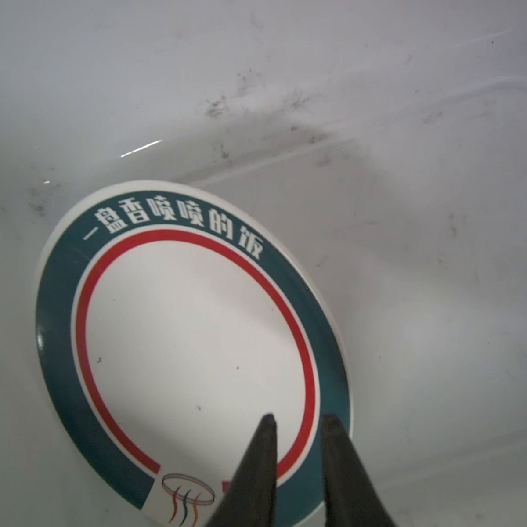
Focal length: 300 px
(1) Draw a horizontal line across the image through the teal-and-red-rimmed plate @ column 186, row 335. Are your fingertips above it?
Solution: No
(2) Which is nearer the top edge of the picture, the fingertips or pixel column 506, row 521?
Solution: The fingertips
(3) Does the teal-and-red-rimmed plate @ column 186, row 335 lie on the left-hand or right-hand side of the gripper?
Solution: Left
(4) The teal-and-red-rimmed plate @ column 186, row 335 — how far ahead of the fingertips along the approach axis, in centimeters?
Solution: 6.6 cm
